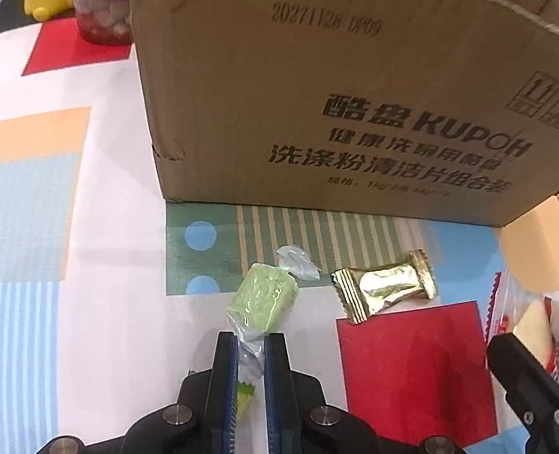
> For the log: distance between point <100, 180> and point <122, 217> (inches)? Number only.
1.2
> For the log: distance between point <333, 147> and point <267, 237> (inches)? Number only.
2.7
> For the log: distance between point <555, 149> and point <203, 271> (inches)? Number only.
7.6
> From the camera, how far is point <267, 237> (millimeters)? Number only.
202
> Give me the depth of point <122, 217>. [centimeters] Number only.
19.4
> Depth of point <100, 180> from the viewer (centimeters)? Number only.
20.2
